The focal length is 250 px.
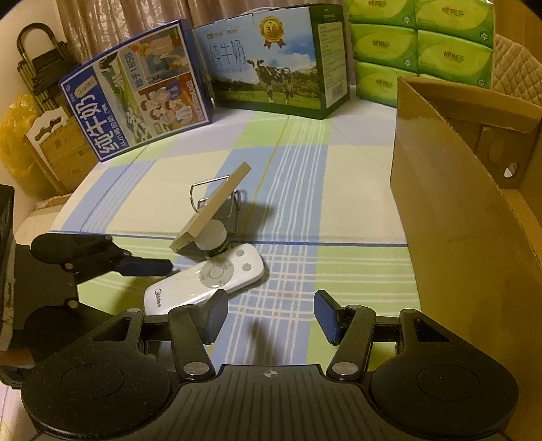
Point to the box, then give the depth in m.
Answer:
[457,221], 0.108 m

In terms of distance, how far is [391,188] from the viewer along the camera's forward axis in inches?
10.12

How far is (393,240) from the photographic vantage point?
0.709ft

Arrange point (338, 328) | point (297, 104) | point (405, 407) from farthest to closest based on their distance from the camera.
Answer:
point (297, 104) > point (338, 328) > point (405, 407)

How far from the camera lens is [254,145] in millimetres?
366

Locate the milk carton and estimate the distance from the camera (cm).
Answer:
(271,64), 35.4 cm

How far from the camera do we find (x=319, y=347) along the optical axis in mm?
169

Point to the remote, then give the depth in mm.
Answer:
[206,277], 212 mm

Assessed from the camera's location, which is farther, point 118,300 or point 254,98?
point 254,98

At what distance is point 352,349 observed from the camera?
0.066m

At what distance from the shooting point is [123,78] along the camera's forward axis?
34.2 cm

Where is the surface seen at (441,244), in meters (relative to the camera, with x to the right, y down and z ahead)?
(0.107, 0.006, 0.132)

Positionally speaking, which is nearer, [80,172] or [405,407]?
[405,407]

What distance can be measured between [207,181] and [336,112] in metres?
0.260

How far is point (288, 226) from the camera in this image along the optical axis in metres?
0.250

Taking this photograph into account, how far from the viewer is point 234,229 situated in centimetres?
26.0

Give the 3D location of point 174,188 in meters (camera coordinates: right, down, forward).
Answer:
(-0.133, -0.064, 0.333)

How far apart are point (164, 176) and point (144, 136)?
16.6 centimetres

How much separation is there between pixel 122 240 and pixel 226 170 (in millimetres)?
167

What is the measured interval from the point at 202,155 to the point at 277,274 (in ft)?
0.826
